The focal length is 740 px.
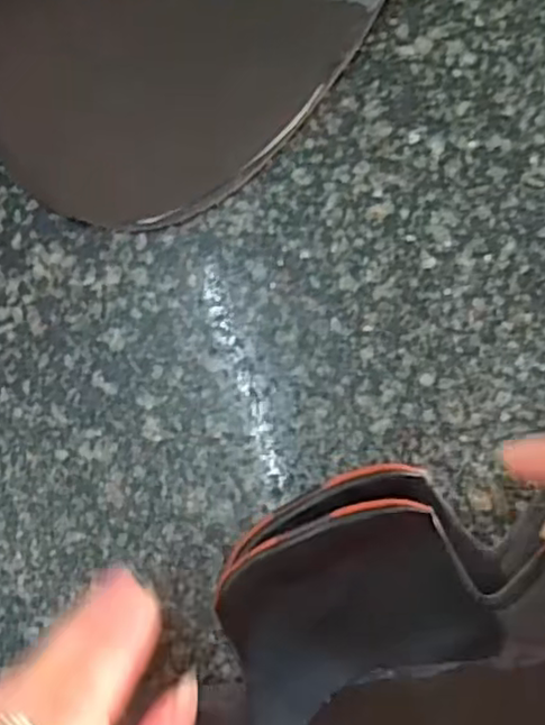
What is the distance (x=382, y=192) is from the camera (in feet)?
0.984

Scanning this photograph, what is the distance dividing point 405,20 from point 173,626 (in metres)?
0.248

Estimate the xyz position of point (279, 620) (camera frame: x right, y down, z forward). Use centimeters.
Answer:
(0.3, 9.1, 25.3)

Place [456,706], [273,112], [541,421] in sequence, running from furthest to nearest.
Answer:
1. [273,112]
2. [541,421]
3. [456,706]

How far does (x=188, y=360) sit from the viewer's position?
0.951 ft

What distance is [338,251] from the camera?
296mm

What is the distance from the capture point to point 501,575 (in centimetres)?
26.0

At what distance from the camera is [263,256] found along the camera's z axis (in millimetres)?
297

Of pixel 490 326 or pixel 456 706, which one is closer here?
pixel 456 706

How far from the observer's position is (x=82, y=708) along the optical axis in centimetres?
18.9

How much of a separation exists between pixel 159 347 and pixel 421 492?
113mm

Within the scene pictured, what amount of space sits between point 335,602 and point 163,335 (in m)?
0.121

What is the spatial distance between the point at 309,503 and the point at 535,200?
14.0 centimetres

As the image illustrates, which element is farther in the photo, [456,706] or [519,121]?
[519,121]

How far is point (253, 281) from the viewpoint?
0.968ft

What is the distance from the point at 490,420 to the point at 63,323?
16.7cm

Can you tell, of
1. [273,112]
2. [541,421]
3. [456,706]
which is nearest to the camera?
[456,706]

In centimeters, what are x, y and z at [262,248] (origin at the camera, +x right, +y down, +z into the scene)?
(-0.5, -4.2, 29.8)

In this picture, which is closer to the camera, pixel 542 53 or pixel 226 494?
pixel 226 494

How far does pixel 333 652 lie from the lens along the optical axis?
252 millimetres

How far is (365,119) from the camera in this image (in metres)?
0.307

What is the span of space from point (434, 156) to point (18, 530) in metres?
0.214

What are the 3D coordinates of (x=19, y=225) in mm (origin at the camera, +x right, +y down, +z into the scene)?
(-103, -55, 306)
